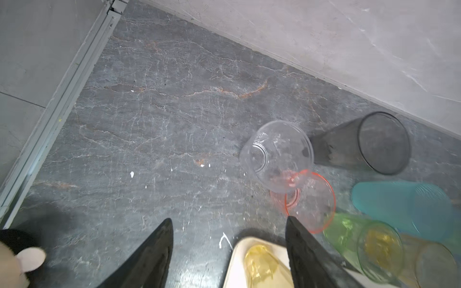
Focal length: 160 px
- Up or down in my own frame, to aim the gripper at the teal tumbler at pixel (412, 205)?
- Down
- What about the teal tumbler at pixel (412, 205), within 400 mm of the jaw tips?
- Yep
